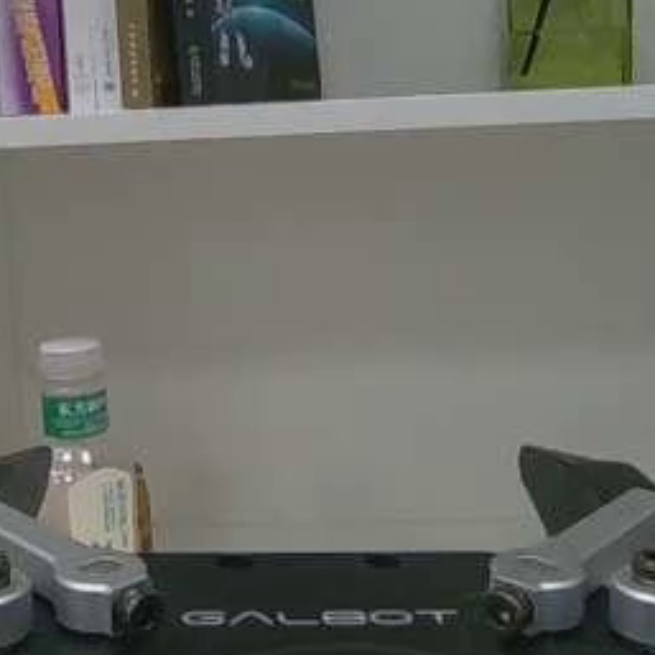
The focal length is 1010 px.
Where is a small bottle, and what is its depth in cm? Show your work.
Position in the image: (584, 29)
Endpoints: (505, 11), (630, 11)
Size in the image = 630 - 505 = 125 px
True size: about 9.1 cm
Distance = focal length * true size / size in the image = 1010 * 9.1 / 125 = 73.5 cm
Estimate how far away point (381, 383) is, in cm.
82.4
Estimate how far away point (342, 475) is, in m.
0.836
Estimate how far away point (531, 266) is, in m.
0.804
